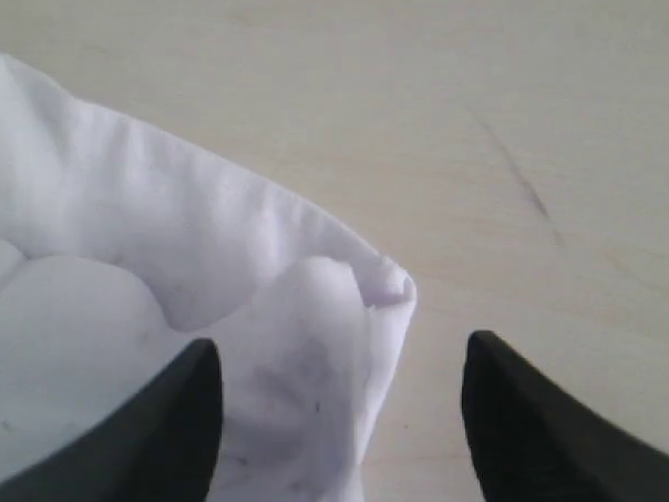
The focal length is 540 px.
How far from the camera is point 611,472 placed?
0.069 meters

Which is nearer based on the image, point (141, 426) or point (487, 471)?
point (141, 426)

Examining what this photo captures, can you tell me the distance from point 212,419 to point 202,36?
123mm

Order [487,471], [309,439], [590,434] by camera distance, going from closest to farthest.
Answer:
[590,434] < [487,471] < [309,439]

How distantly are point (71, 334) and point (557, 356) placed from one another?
14.0 centimetres

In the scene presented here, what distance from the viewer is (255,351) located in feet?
0.491

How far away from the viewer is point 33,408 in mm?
163

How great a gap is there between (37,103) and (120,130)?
27mm

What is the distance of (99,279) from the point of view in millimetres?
166

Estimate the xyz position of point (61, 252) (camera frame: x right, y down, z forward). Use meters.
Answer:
(-0.082, 0.000, 0.167)

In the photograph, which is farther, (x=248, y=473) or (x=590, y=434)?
(x=248, y=473)

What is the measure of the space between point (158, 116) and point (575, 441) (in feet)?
0.487

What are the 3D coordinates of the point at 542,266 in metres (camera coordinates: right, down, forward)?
(0.058, 0.004, 0.154)

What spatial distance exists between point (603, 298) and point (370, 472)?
0.262 feet

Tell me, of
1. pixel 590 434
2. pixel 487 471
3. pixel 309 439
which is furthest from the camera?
pixel 309 439

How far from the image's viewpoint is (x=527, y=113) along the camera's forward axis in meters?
0.159

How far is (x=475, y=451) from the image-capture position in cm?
11.4

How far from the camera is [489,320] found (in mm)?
154

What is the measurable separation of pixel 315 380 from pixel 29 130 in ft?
0.384

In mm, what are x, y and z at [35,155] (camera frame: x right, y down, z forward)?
(-92, -29, 170)

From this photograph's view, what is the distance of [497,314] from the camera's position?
0.506 ft

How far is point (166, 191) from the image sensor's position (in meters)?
0.167

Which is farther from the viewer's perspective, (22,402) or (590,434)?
(22,402)
